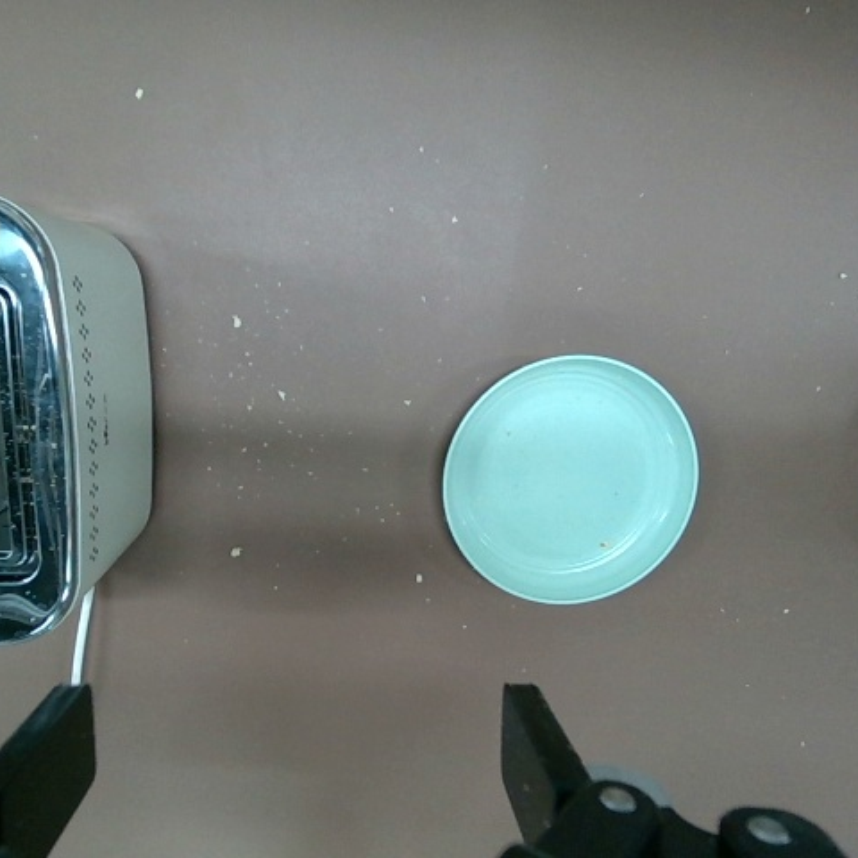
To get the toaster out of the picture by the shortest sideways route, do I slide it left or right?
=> left
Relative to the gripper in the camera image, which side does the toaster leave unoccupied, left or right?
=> right
